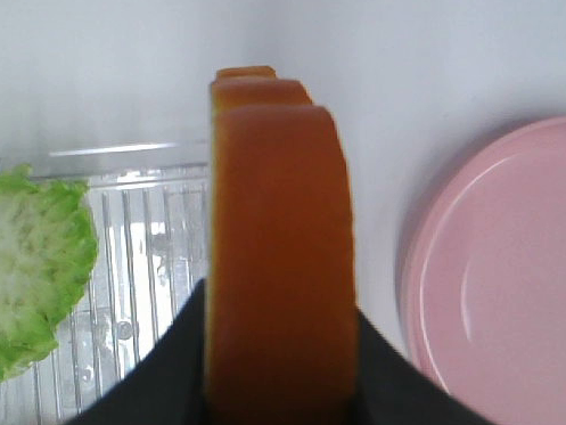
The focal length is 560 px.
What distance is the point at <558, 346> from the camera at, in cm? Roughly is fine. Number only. 34
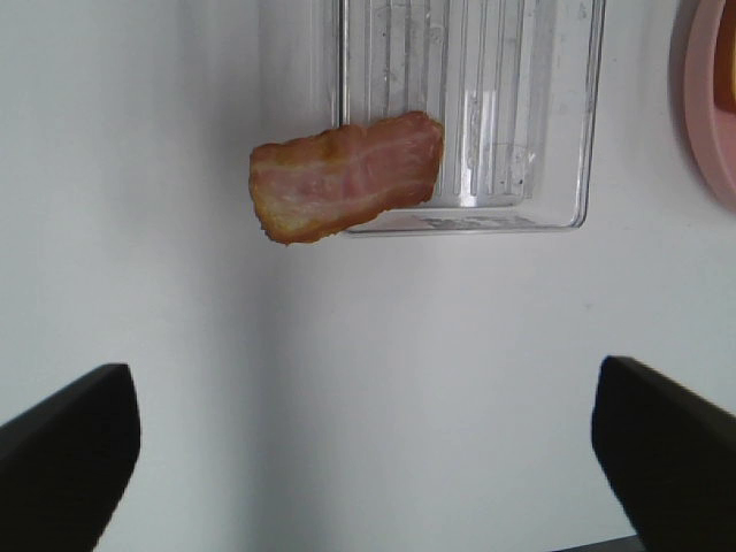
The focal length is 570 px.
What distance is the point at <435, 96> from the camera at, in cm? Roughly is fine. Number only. 31
